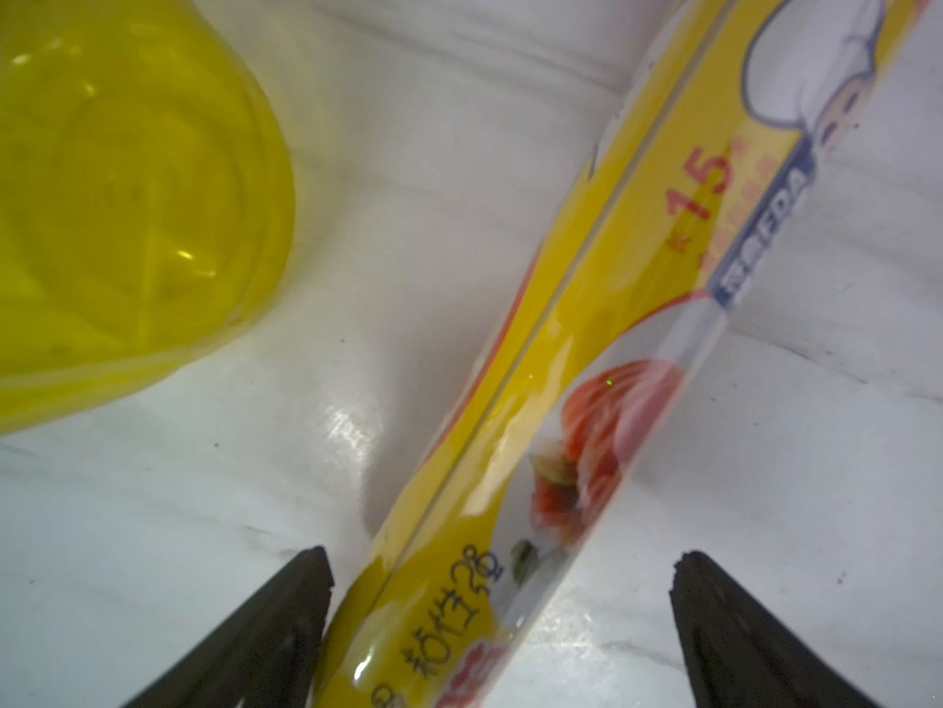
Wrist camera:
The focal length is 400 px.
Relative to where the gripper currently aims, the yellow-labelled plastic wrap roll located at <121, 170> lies ten centimetres to the left and eight centimetres up.
